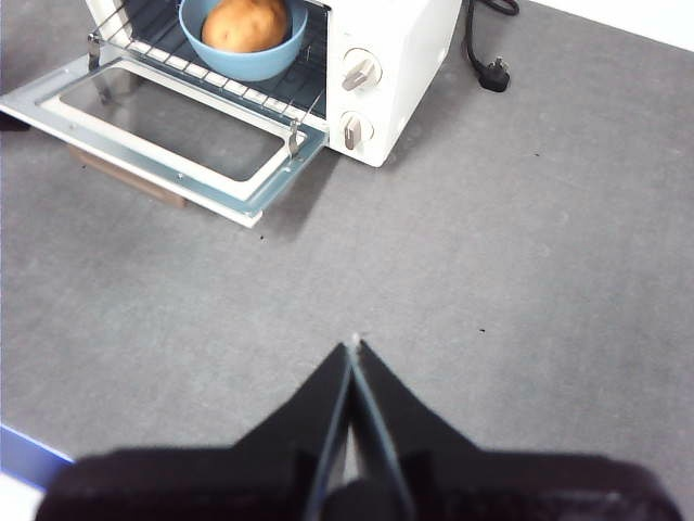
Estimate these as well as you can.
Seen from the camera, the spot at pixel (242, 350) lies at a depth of 18.4 inches.
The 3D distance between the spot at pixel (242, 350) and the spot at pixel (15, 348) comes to 8.1 inches.
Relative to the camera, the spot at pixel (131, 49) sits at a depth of 22.3 inches.
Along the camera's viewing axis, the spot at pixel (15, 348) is 17.7 inches out.
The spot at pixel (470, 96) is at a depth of 25.1 inches.
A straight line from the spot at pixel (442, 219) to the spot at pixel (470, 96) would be 7.7 inches long.
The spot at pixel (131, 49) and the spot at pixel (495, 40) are 18.6 inches apart.
